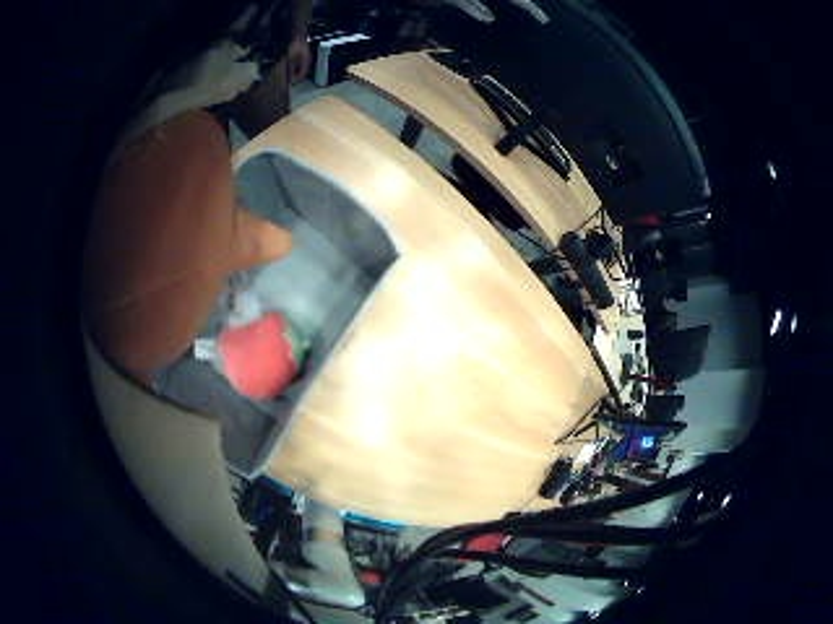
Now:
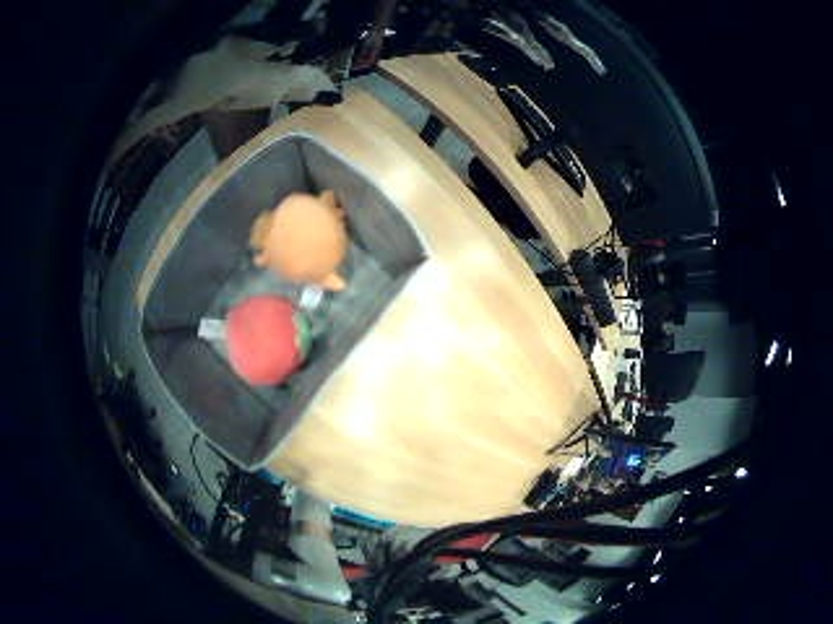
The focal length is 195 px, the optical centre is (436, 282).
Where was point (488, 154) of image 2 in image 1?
[466, 147]
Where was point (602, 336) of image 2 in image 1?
[602, 319]
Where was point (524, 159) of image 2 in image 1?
[503, 147]
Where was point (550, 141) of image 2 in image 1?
[528, 126]
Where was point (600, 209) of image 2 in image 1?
[587, 191]
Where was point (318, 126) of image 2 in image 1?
[294, 139]
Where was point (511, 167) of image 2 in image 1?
[490, 157]
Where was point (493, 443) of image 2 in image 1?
[499, 437]
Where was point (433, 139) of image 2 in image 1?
[414, 140]
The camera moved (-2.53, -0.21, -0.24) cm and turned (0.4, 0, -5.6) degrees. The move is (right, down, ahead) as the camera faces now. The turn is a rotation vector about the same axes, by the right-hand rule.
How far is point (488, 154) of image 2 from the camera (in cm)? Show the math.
Match in image 1: (466, 147)
Lens distortion: too large to triangulate
Depth ~ 39.8 cm
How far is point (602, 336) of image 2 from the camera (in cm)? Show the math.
Match in image 1: (602, 319)
Lens distortion: too large to triangulate
Depth ~ 55.1 cm
